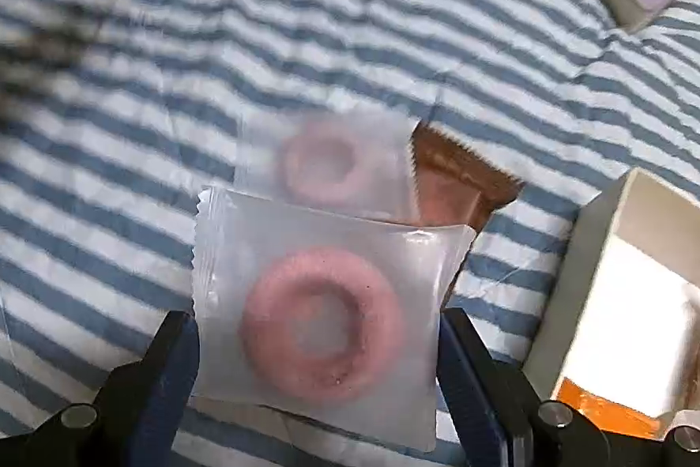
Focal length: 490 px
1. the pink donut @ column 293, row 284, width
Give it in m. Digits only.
0.043
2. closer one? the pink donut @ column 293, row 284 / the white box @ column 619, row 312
pink donut
